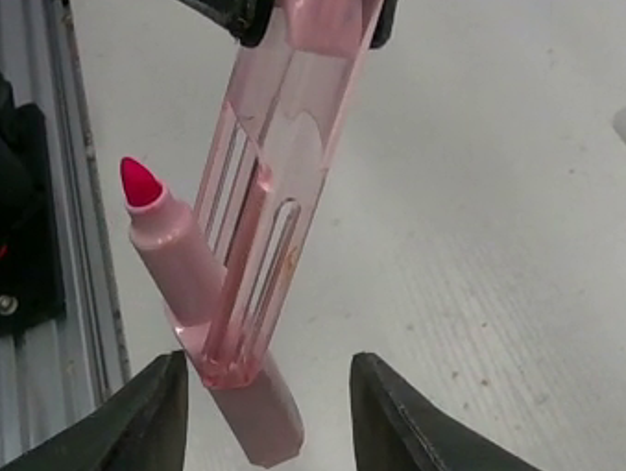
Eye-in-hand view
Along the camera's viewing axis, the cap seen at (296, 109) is 10.5 cm out.
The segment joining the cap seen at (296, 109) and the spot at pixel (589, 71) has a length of 42.7 cm.
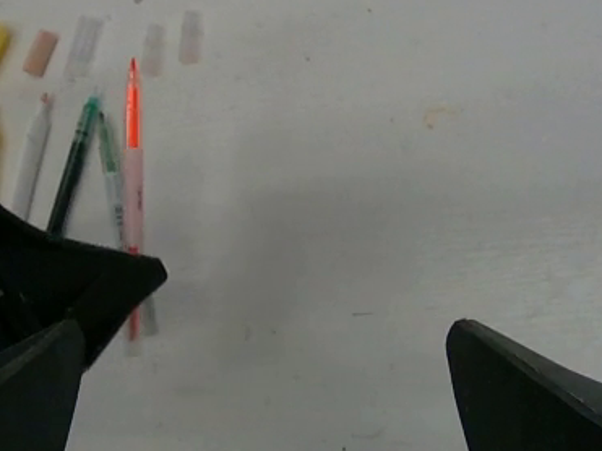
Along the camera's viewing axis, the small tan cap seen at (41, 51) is 42.5 cm out.
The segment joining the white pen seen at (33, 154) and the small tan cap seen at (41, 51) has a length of 7.4 cm.
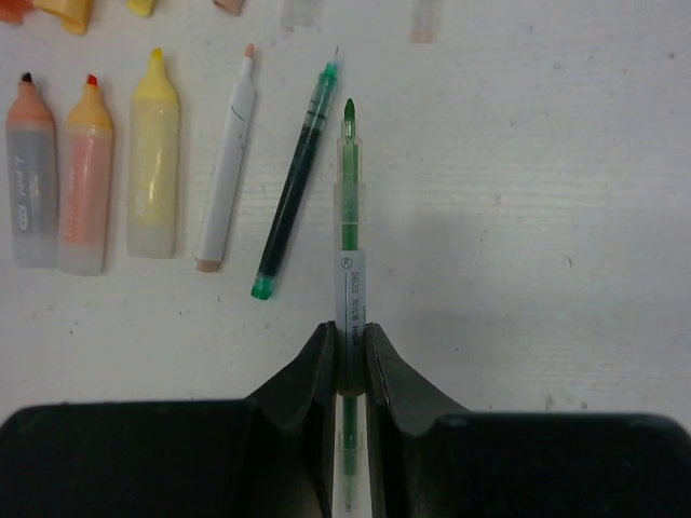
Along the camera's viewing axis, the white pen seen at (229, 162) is 20.6 cm out.
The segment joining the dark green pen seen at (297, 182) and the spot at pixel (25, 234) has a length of 15.3 cm.
